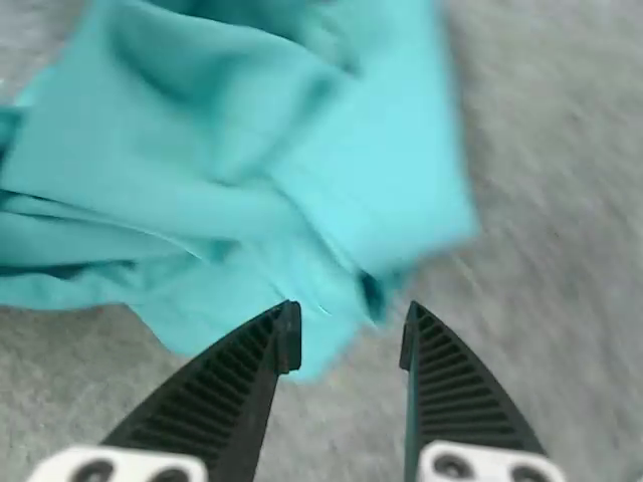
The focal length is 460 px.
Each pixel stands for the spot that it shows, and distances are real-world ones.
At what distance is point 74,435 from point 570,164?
28.4 centimetres

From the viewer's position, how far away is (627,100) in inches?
8.66

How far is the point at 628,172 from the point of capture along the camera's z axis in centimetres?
22.7

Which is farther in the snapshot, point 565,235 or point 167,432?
point 565,235

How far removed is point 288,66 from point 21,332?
6.98 inches

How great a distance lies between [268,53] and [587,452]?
0.27 metres

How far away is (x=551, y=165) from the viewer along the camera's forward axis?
223 millimetres

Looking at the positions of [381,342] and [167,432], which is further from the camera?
[381,342]

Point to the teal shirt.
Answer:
[232,171]

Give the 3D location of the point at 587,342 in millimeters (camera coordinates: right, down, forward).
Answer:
(144, 56, 243)

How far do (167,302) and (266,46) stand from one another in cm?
12.4

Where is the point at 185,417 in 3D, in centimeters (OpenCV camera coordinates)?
(-2.5, 3.4, 8.7)

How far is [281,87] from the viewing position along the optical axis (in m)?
0.19

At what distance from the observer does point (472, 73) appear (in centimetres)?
21.2

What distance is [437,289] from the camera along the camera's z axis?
9.12 inches

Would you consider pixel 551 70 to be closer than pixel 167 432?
No

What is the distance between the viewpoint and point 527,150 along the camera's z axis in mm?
221

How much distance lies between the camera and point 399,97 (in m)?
0.19
